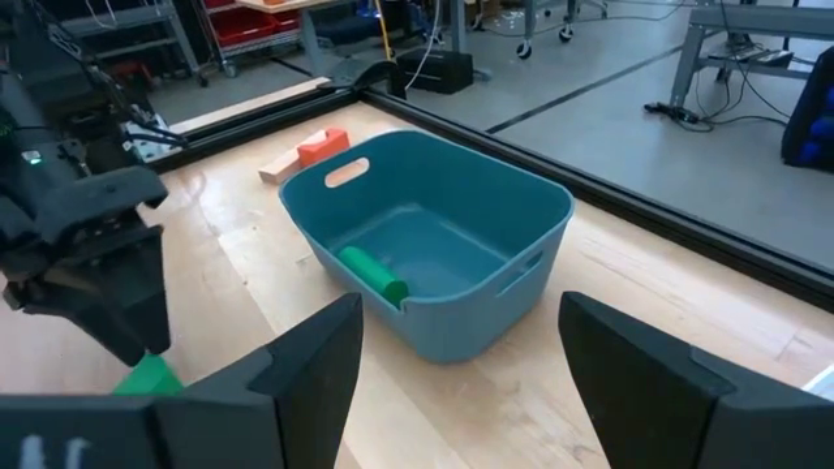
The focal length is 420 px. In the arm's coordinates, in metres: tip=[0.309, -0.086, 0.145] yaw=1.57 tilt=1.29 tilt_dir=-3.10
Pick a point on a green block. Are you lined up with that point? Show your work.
Green block: pixel (151, 378)
Spot straight below the gripper: below the image
Gap right in the image ≈ -0.202 m
Gap up in the image ≈ 0.084 m
Image right, in the arm's axes = (cos(yaw), sin(yaw)) = (cos(1.57), sin(1.57)) = (0.001, 1.000)
Image up, in the arm's axes = (-sin(yaw), cos(yaw)) = (-1.000, 0.001)
Move = gap right * image right + gap up * image up = -0.202 * (0.001, 1.000) + 0.084 * (-1.000, 0.001) = (-0.084, -0.202) m
Goal = tip + move = (0.309, -0.086) + (-0.084, -0.202) = (0.225, -0.288) m
Distance to move = sqrt((-0.084)^2 + (-0.202)^2) = 0.219 m
Lined up (within 0.02 m)? 0.219 >= 0.02, so no
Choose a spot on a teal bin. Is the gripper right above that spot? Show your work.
Teal bin: pixel (452, 216)
Spot straight below the gripper: below the image
Gap right in the image ≈ 0.002 m
Gap up in the image ≈ 0.245 m
Image right, in the arm's axes = (cos(yaw), sin(yaw)) = (cos(1.57), sin(1.57)) = (0.001, 1.000)
Image up, in the arm's axes = (-sin(yaw), cos(yaw)) = (-1.000, 0.001)
Move = gap right * image right + gap up * image up = 0.002 * (0.001, 1.000) + 0.245 * (-1.000, 0.001) = (-0.245, 0.002) m
Goal = tip + move = (0.309, -0.086) + (-0.245, 0.002) = (0.064, -0.084) m
Distance to move = sqrt((-0.245)^2 + 0.002^2) = 0.245 m
Lined up (within 0.02 m)? 0.245 >= 0.02, so no
